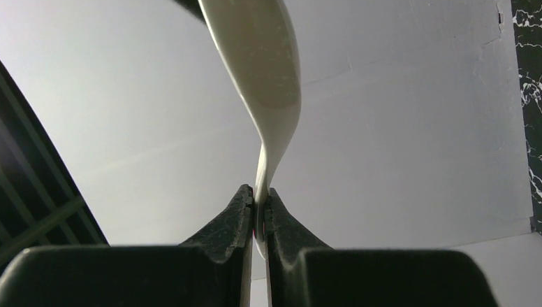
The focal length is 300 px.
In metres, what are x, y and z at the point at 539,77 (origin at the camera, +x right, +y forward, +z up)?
(0.373, 0.424, 0.105)

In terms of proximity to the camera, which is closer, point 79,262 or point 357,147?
point 79,262

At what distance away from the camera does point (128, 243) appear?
2.446 feet

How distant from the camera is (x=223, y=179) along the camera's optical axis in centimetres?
63.2

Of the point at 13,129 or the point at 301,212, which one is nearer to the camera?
the point at 301,212

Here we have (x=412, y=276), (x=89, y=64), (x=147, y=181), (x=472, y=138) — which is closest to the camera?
(x=412, y=276)

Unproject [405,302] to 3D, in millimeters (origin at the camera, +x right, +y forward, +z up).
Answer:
(13, 30, -15)

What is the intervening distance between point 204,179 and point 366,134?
0.338 m

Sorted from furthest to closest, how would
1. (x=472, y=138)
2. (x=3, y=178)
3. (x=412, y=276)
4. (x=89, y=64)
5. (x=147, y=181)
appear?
(x=3, y=178) → (x=147, y=181) → (x=89, y=64) → (x=472, y=138) → (x=412, y=276)

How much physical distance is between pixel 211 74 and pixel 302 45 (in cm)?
17.2

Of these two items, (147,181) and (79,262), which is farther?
(147,181)

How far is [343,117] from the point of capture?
568 millimetres

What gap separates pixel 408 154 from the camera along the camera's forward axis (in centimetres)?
57.3

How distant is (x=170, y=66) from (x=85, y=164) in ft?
1.065

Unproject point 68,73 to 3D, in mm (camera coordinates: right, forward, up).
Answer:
(-413, 602, 163)

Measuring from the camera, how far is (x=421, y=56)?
508mm

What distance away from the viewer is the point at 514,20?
0.442 m

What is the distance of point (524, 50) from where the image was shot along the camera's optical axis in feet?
1.444

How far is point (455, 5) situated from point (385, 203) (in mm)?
366

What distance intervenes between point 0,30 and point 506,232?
1.086 metres

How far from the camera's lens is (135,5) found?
53.2 centimetres

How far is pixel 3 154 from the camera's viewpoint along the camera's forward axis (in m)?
2.270

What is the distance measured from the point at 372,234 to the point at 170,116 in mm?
488
